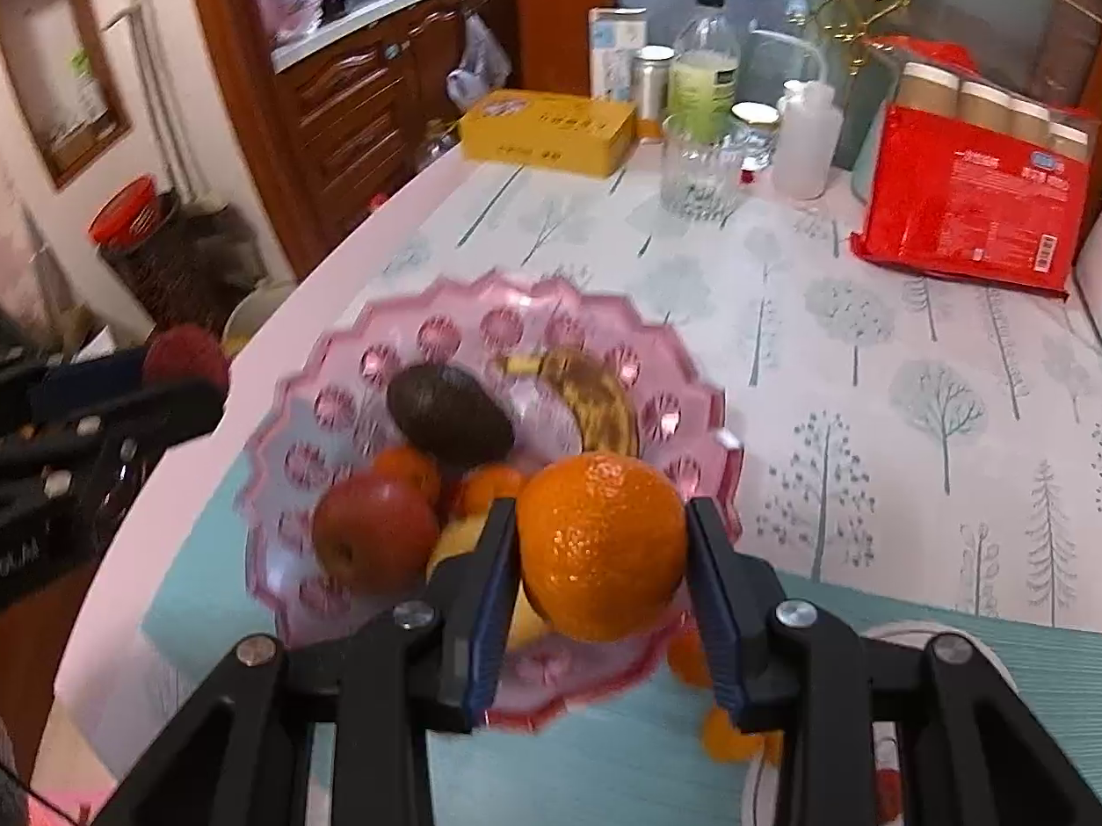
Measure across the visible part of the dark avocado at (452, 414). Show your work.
Actual size ~ 5.3 cm
Endpoints: (416, 446), (483, 387)
Size in pixels = sqrt((483 - 416)**2 + (446 - 387)**2) = 89 px
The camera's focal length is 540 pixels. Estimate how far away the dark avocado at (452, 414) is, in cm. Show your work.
Distance from the camera = focal length * actual size / size in pixels = 540 * 5.3 / 89 = 32.2 cm
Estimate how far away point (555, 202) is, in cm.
52.1
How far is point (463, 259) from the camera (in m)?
0.47
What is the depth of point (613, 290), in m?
0.44
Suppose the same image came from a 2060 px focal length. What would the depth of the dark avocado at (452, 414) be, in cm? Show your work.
Distance from the camera = focal length * actual size / size in pixels = 2060 * 5.3 / 89 = 122.7 cm
